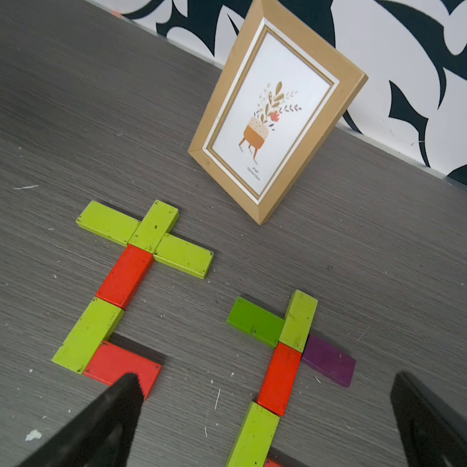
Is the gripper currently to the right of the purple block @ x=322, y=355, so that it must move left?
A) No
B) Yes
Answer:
A
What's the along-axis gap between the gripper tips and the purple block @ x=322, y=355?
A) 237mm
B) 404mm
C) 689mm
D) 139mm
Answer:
D
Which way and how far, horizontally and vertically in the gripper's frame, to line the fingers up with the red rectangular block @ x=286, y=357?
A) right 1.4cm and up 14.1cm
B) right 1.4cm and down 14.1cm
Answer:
B
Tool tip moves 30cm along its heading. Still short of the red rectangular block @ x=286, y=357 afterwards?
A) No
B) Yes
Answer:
A
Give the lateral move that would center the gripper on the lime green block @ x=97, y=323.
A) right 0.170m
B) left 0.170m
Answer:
B
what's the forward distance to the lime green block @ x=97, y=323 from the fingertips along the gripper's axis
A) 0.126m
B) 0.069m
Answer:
A
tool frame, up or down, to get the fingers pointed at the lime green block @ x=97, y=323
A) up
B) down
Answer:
B
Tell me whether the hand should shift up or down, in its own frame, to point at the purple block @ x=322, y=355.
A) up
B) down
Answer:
B
